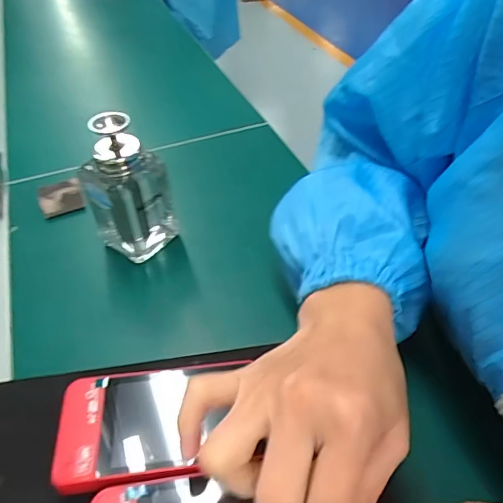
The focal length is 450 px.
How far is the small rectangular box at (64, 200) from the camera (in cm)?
44.5
